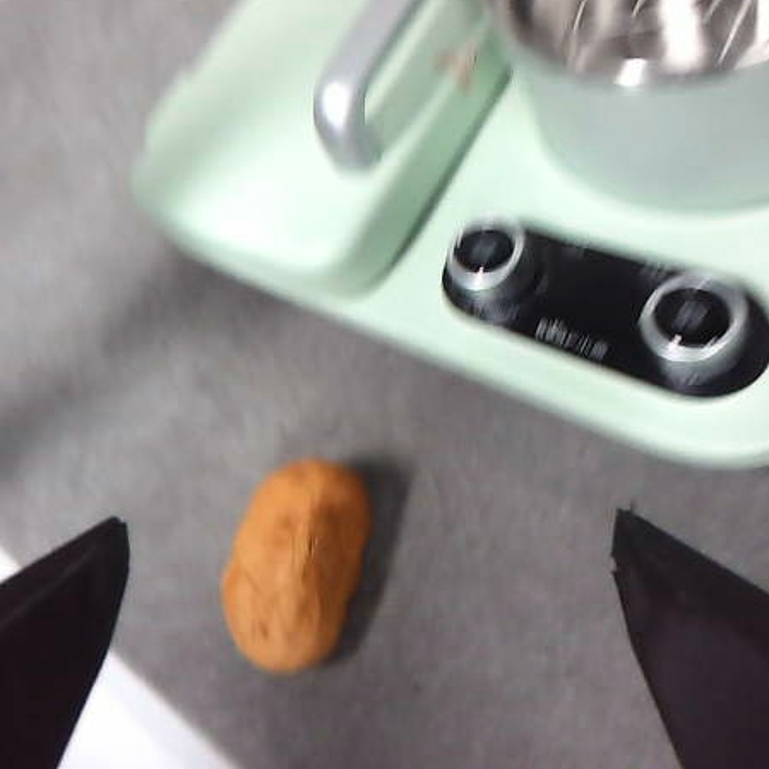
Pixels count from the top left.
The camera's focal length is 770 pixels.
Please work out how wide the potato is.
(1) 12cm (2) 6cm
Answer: 2
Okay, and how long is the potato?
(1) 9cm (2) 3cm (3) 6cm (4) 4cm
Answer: 1
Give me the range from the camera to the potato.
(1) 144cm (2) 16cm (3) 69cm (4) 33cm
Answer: 4
